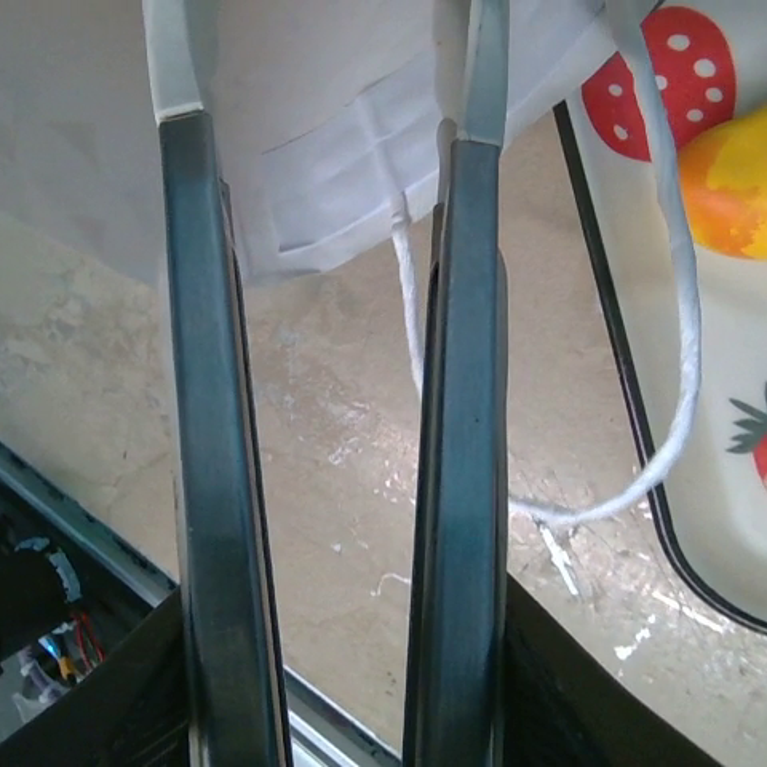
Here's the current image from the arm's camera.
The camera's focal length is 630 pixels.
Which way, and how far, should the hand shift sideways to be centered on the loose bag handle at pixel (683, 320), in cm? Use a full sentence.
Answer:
I need to move sideways to line up with the loose bag handle at pixel (683, 320), and the move is 11.5 cm to the right.
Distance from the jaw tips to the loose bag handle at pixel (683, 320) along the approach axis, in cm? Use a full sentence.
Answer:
The approach depth from the fingertips to the loose bag handle at pixel (683, 320) is about 13.0 cm.
